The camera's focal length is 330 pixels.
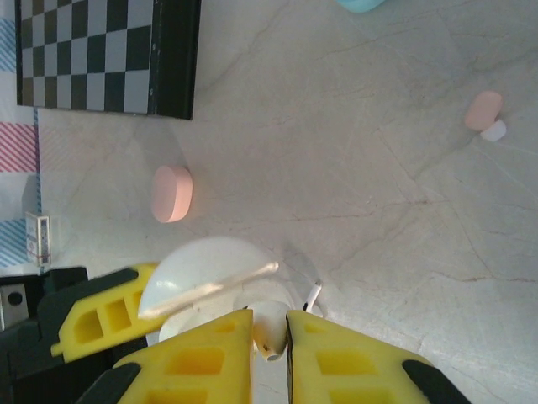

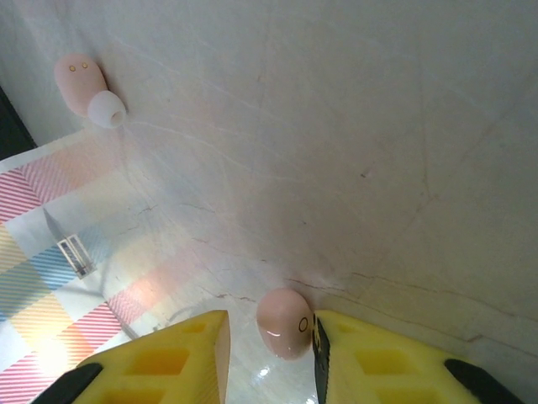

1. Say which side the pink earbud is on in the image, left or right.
left
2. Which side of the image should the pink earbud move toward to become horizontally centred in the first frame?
left
